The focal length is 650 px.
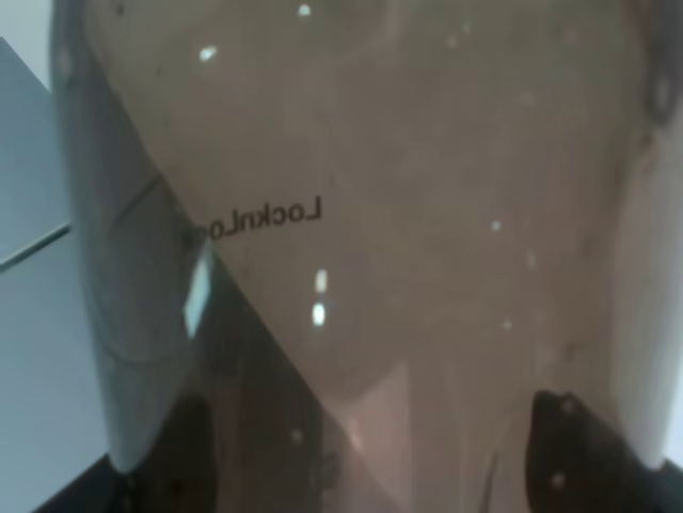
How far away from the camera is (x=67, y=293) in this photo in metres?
0.530

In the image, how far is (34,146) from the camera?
0.544m

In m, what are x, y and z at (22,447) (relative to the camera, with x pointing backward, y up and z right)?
(-0.487, -0.144, -0.236)

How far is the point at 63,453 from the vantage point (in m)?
0.498

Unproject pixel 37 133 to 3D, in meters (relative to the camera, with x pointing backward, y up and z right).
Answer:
(-0.542, 0.099, -0.250)

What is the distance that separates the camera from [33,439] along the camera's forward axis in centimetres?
49.2

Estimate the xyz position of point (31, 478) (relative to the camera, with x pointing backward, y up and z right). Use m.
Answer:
(-0.484, -0.166, -0.228)

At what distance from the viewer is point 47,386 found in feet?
1.660

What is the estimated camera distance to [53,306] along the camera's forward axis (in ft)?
1.716

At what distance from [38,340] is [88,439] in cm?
8.6

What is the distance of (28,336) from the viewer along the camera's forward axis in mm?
509

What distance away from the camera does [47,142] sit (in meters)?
0.546

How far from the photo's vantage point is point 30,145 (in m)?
0.543
